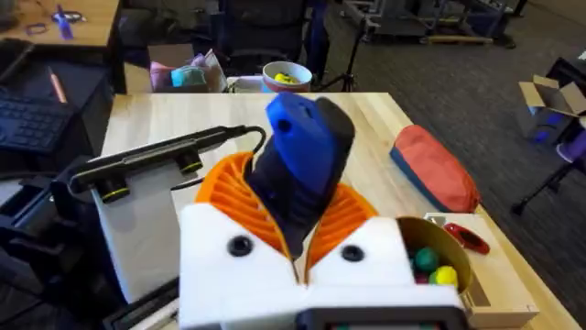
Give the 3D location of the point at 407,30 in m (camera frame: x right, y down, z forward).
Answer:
(1.338, -1.561, 4.039)

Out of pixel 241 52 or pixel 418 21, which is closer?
pixel 241 52

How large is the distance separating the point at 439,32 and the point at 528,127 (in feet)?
6.82

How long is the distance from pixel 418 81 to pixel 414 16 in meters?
1.46

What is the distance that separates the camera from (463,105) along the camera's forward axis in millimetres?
3146

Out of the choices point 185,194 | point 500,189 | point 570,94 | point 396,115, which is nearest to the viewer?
point 185,194

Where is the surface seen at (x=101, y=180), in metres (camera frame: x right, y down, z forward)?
(-0.144, 0.015, 0.245)

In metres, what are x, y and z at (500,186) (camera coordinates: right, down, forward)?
(1.421, 0.186, 2.337)

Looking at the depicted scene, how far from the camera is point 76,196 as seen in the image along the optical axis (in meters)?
0.27

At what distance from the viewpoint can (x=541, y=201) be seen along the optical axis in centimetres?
228.1

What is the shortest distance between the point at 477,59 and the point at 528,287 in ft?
13.79

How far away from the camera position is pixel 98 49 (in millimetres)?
1227

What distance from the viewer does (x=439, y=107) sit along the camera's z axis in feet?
9.99

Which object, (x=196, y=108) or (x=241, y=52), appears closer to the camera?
(x=196, y=108)

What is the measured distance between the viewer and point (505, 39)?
466.3 cm

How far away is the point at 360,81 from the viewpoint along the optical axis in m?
3.20

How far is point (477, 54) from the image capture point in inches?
165.54

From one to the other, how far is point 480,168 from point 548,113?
80.2cm

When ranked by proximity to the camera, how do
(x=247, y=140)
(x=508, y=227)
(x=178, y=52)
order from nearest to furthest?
1. (x=247, y=140)
2. (x=178, y=52)
3. (x=508, y=227)

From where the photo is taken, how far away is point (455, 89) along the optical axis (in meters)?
3.37

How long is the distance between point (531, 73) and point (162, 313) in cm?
486.3

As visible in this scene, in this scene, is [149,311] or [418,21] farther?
[418,21]

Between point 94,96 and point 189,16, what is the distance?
3.05 m
